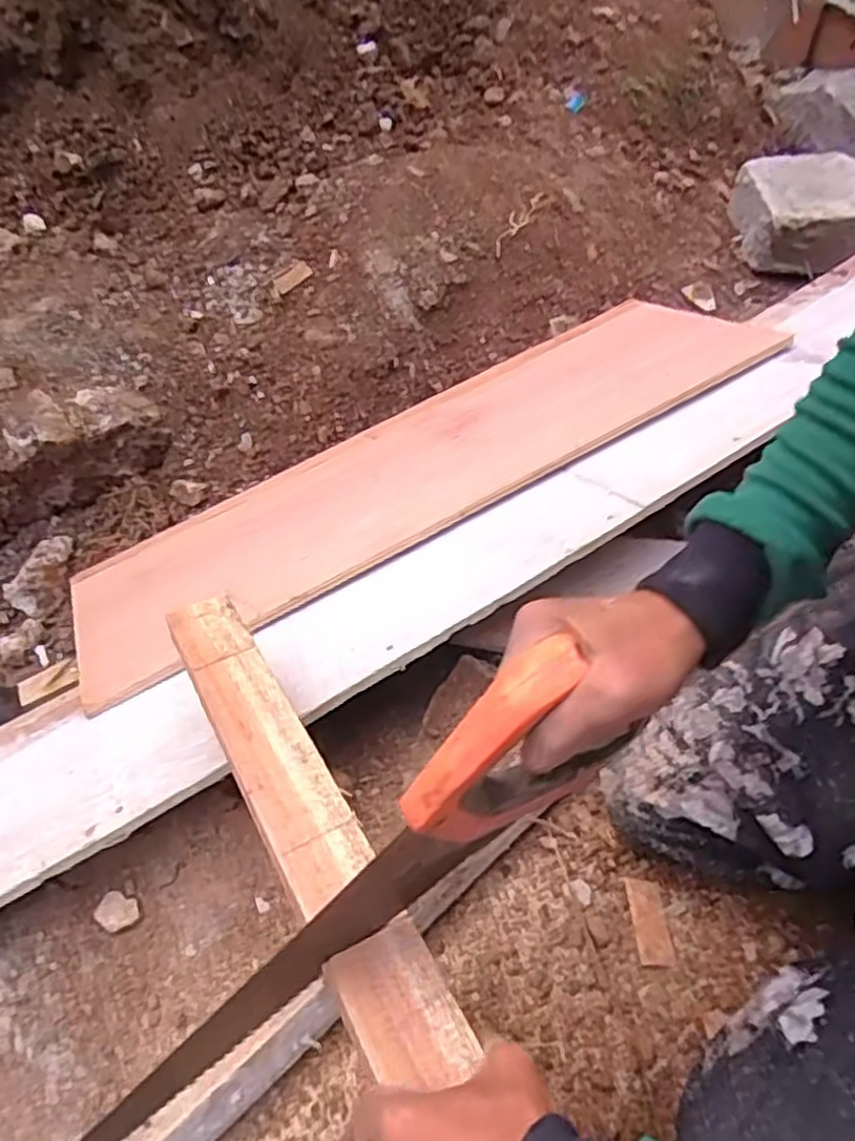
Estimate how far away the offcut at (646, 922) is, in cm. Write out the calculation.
Endpoints: (640, 880), (659, 967)
Real span ≈ 7.3 cm
Span in the image = √((659 − 640)² + (967 − 880)²) = 89 px
Focal length ≈ 750 px
Distance = focal length × real span / span in the image = 750 × 7.3 / 89 = 61.5 cm
